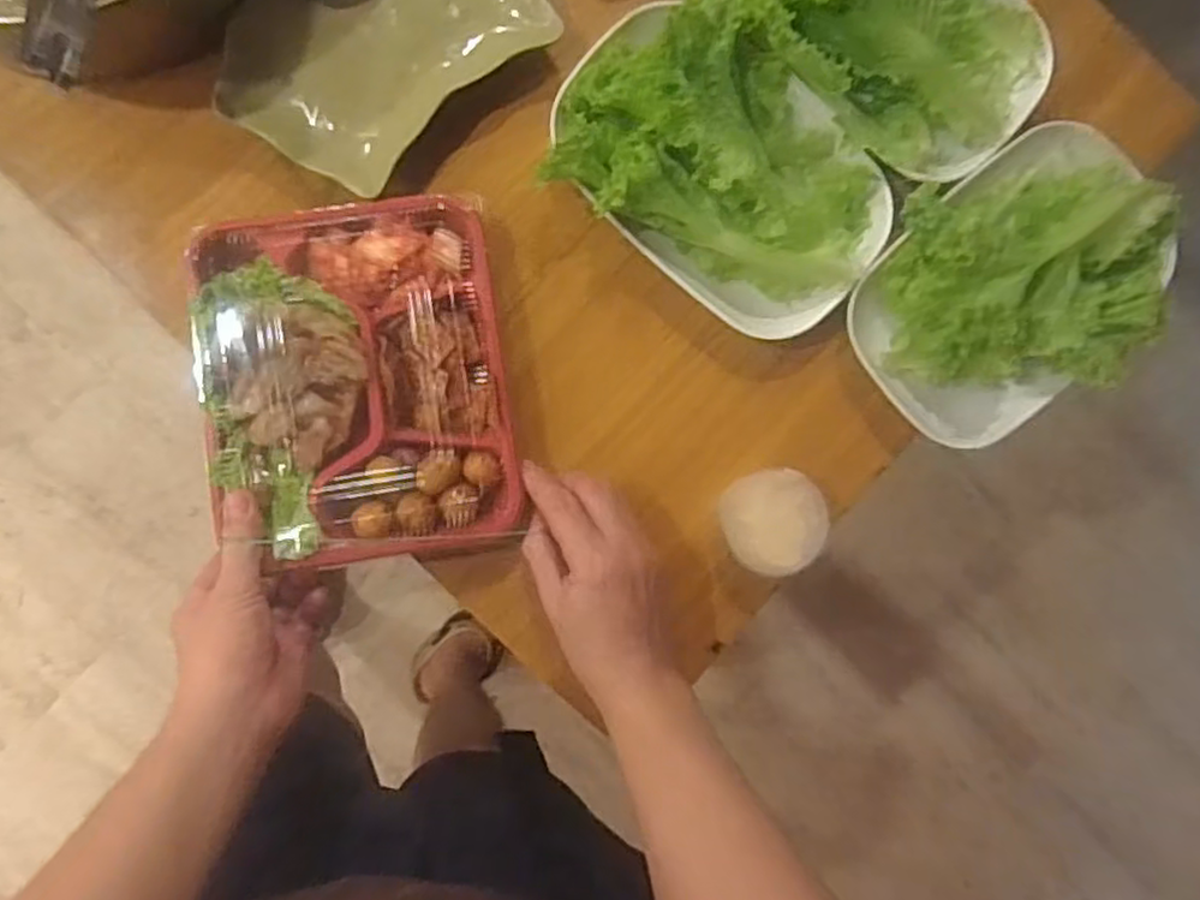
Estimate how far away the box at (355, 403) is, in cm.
50.8
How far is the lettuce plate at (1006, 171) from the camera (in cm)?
51.1
